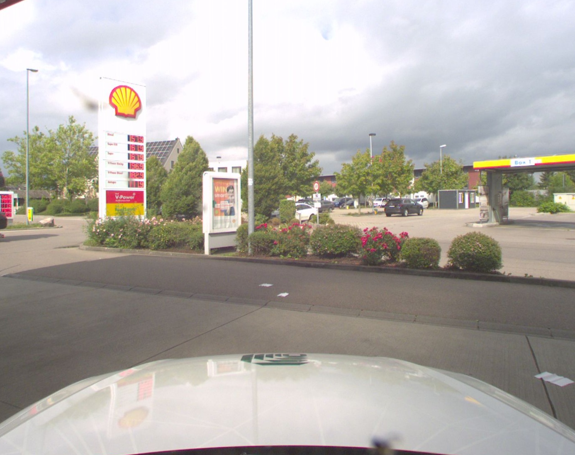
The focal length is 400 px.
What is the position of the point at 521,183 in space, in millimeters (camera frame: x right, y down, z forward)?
(41093, -7862, 72880)

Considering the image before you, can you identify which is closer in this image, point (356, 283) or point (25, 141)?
point (356, 283)

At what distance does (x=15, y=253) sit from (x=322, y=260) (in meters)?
11.8

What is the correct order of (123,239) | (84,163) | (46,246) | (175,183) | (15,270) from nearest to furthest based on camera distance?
(15,270) < (123,239) < (46,246) < (175,183) < (84,163)

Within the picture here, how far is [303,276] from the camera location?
8634 millimetres

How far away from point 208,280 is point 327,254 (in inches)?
146

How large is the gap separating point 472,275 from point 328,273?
2877mm

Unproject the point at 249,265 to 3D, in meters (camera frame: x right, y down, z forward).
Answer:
(-1.00, 0.94, 10.45)

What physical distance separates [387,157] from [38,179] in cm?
5872

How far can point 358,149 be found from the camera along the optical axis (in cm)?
3838

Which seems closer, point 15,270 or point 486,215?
point 15,270

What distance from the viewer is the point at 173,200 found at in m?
32.6

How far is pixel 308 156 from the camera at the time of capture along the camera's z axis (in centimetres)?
3102

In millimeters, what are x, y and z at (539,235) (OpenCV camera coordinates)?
(11174, 326, 18626)

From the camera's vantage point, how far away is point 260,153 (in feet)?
87.6

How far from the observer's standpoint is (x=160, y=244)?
13.6m

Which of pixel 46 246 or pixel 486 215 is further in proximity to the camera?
pixel 486 215

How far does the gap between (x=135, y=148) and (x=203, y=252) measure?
277 inches

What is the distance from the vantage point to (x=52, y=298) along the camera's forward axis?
7111 millimetres

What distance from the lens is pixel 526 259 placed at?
466 inches

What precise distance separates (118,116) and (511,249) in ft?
52.9

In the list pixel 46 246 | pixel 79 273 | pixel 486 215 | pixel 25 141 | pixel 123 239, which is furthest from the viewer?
pixel 25 141

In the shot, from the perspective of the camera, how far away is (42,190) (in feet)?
248
